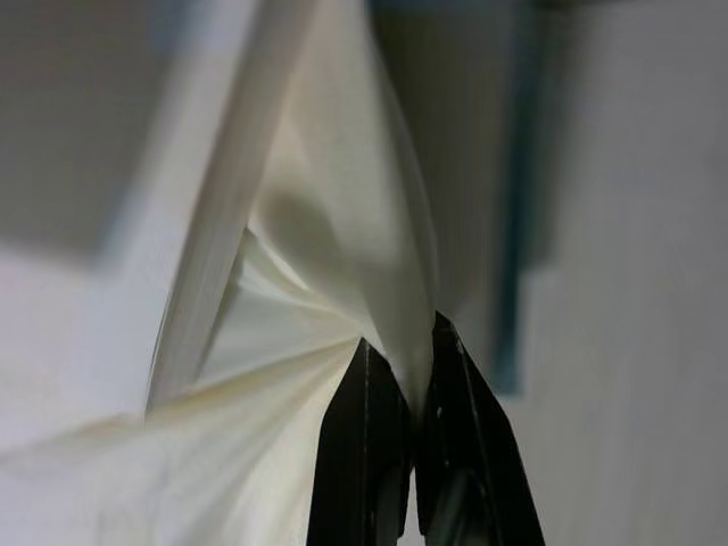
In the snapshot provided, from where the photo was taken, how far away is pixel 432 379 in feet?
0.253

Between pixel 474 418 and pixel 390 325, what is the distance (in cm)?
2.2

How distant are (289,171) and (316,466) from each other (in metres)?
0.057

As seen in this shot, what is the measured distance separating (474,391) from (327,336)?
0.155 ft

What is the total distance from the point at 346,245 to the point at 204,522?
9.8cm

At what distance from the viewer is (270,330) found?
0.117m

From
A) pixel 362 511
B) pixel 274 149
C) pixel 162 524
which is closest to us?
pixel 362 511

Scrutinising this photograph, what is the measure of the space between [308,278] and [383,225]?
0.074ft

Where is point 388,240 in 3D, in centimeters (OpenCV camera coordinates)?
(0.4, -0.6, 8.5)

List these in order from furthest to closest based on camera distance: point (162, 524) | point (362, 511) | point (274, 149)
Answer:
point (162, 524)
point (274, 149)
point (362, 511)

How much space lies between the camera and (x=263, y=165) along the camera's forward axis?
0.332ft

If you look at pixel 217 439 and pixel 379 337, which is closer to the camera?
pixel 379 337

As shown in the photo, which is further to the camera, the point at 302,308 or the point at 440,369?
the point at 302,308

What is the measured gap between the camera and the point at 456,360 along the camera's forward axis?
8.0 cm

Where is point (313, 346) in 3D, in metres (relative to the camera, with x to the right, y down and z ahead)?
(-0.014, 0.019, 0.116)

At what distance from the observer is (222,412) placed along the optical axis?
12.6cm

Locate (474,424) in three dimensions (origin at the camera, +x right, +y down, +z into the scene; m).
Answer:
(0.017, 0.024, 0.072)

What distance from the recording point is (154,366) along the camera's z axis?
0.387ft

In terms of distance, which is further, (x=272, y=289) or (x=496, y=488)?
(x=272, y=289)

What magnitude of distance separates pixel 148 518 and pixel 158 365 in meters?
0.053

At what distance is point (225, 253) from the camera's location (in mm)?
110

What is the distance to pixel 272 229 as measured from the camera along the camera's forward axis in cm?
10.1

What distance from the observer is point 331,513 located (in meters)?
0.064
